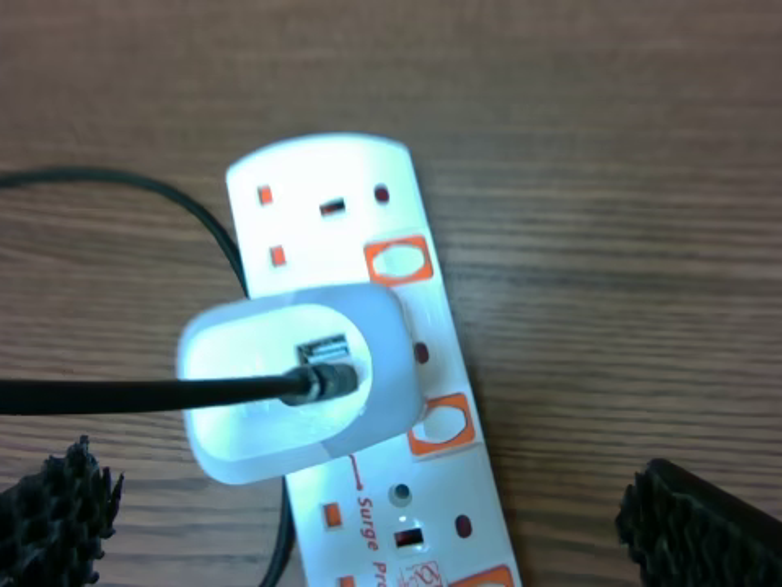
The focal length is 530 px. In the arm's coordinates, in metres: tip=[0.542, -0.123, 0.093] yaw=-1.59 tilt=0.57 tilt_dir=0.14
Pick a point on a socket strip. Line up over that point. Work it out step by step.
Socket strip: at (395, 506)
Where the gripper would land: (399, 443)
Error right in the image ≈ -0.003 m
Error up in the image ≈ -0.022 m
Image right, in the arm's axes = (cos(yaw), sin(yaw)) = (cos(-1.59), sin(-1.59)) = (-0.019, -1.000)
Image up, in the arm's axes = (-sin(yaw), cos(yaw)) = (1.000, -0.019)
Move = error right × image right + error up × image up = -0.003 × (-0.019, -1.000) + (-0.022) × (1.000, -0.019) = (-0.022, 0.003) m
New position = tip + move = (0.542, -0.123) + (-0.022, 0.003) = (0.520, -0.120) m
Distance to move = √((-0.022)² + 0.003²) = 0.022 m
Lined up to begin with (within 0.02 m)? 0.022 ≥ 0.02, so no
